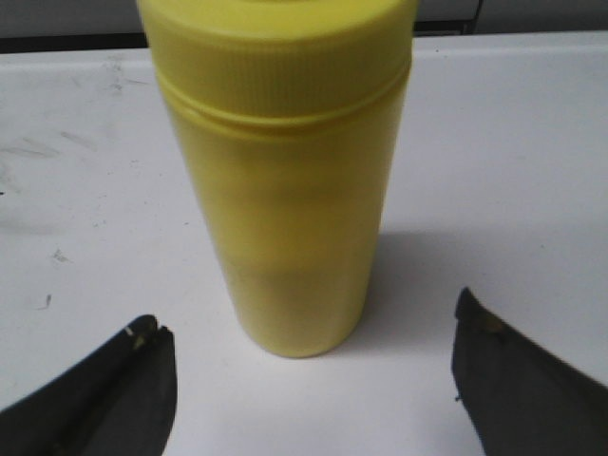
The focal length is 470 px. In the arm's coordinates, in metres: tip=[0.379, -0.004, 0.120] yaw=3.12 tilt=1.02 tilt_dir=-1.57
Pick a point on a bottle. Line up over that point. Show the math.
Bottle: pixel (281, 90)
Going straight down, the gripper lands at: (322, 440)
Offset right in the picture ≈ -0.004 m
Offset up in the picture ≈ 0.029 m
Picture right, in the arm's axes = (cos(yaw), sin(yaw)) = (cos(3.12), sin(3.12)) = (-1.000, 0.022)
Picture up, in the arm's axes = (-sin(yaw), cos(yaw)) = (-0.022, -1.000)
Move = offset right × picture right + offset up × picture up = -0.004 × (-1.000, 0.022) + 0.029 × (-0.022, -1.000) = (0.003, -0.029) m
Goal = tip + move = (0.379, -0.004) + (0.003, -0.029) = (0.382, -0.033) m
Distance to move = √(0.003² + (-0.029)²) = 0.029 m
Lined up already (within 0.02 m)? 0.029 ≥ 0.02, so no
